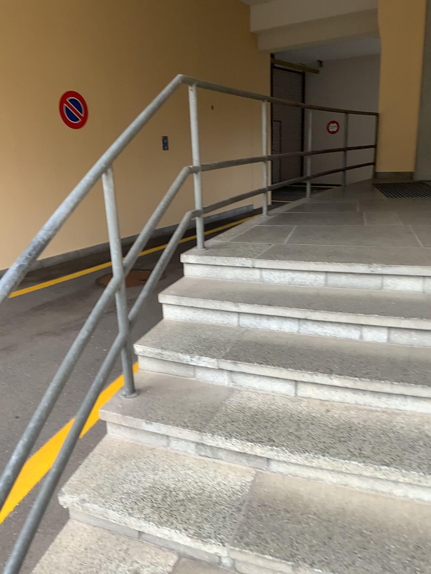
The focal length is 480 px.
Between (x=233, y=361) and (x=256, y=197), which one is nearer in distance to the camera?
(x=233, y=361)

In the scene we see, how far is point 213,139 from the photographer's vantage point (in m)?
3.13

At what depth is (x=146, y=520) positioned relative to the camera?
1.58m

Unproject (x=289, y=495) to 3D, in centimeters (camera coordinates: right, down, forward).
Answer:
(26, 74, 163)

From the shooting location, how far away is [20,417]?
2.86 meters

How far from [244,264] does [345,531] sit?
142cm

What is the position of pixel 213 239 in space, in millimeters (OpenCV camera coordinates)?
(-8, -253, 2961)

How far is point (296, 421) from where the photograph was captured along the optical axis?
182 centimetres

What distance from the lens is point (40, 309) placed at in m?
4.53

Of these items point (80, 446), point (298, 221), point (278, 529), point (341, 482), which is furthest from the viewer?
point (298, 221)

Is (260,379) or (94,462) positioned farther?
(260,379)

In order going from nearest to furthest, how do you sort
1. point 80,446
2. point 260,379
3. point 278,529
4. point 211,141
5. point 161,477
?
point 278,529 → point 161,477 → point 80,446 → point 260,379 → point 211,141

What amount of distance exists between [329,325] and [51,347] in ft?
8.18

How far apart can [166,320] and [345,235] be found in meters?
1.38

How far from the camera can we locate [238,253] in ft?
8.69

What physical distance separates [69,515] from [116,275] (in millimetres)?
905

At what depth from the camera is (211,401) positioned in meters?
1.98

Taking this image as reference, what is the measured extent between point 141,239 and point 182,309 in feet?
1.70

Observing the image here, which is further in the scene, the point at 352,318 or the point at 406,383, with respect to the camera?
the point at 352,318

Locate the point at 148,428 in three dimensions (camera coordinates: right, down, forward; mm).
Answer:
(-265, 590, 1905)

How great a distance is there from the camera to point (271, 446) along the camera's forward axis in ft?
5.65

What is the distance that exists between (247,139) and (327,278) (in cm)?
166

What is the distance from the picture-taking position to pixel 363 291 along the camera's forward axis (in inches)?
91.9
